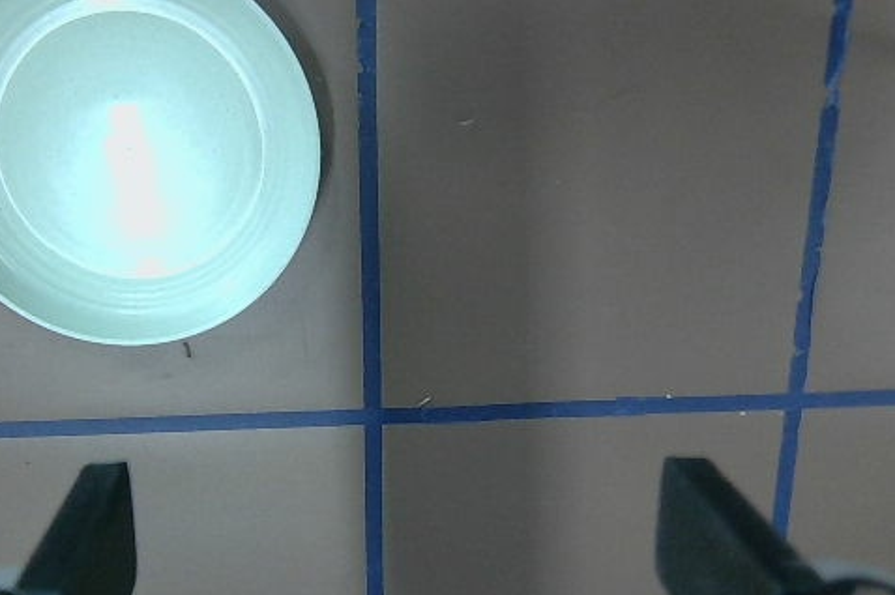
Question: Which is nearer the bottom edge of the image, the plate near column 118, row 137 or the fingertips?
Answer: the fingertips

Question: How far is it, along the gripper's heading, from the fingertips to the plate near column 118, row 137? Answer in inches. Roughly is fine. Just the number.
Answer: 12

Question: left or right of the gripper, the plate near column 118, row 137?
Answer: left

